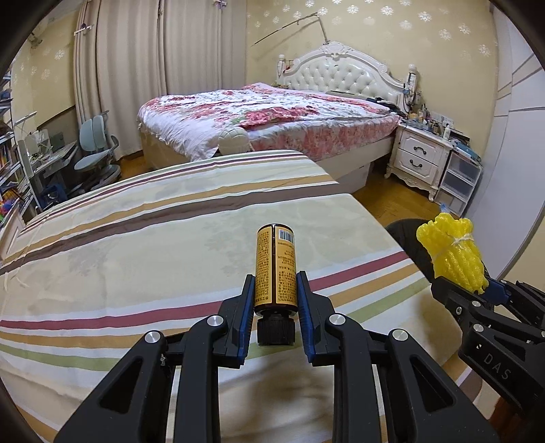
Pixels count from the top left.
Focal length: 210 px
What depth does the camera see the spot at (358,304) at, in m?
Close to 0.16 m.

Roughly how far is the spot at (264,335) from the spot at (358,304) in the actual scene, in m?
They're about 0.10 m apart.

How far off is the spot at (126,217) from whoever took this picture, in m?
The camera is 0.24 m from the spot at (126,217).

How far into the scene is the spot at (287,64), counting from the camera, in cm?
I'd estimate 227 cm.

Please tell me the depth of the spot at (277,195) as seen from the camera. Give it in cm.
Looks like 28 cm.

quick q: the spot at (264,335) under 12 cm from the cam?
yes

